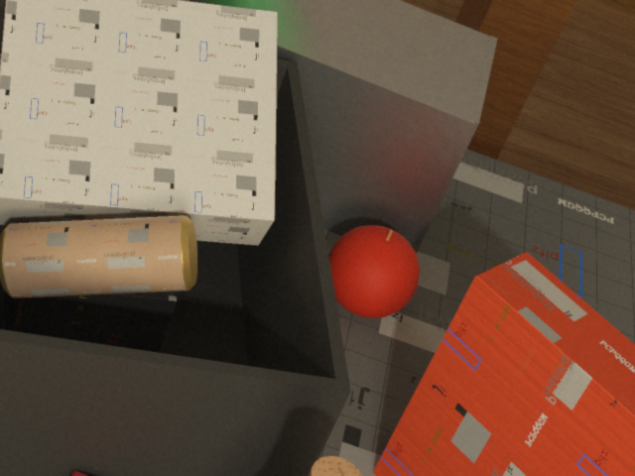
Q1. From where this photo was taken, how far away is the can at pixel (98, 257)?
A1. approximately 95.6 centimetres

Q2. From where this photo was taken, how far away is the point at (555, 306)?
A2. approximately 95.4 centimetres

Q3. From where this photo was taken, how far away is the point at (463, 88)?
A3. approximately 124.1 centimetres

Q4. From where this photo was taken, how far away is the point at (222, 318)?
A4. approximately 115.8 centimetres

Q5. From where this photo was taken, how far away is the point at (292, 378)?
A5. approximately 88.6 centimetres

Q6. From where this photo was taken, how far away is the point at (329, 234)?
A6. approximately 129.6 centimetres

Q7. What's the distance from my viewpoint to the point at (364, 280)?
A7. approximately 117.2 centimetres

